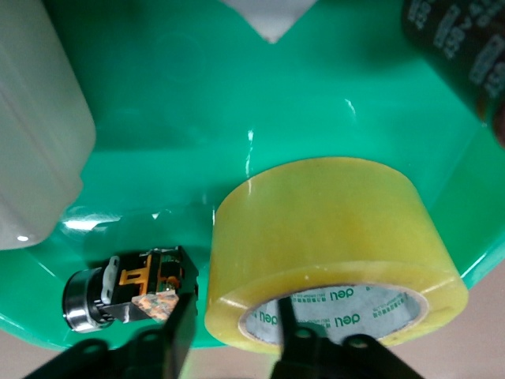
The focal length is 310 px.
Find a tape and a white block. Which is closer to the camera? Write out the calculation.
Tape: at (331, 214), depth ≈ 10.9 cm
White block: at (31, 158), depth ≈ 7.2 cm
Compare the depths: 7.2 < 10.9
Closer to the camera: white block
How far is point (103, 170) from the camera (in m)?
0.125
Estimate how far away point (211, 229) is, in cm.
15.9
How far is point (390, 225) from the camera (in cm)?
10.7
